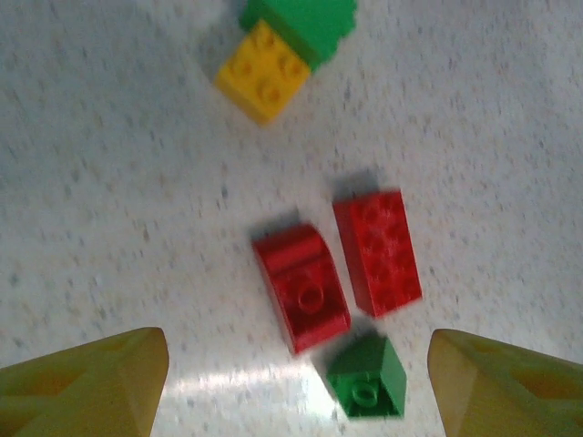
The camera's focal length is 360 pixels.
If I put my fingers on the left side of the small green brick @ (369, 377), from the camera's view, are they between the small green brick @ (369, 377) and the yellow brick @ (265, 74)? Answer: Yes
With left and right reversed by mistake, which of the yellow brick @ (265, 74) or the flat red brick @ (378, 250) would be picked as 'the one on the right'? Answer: The yellow brick
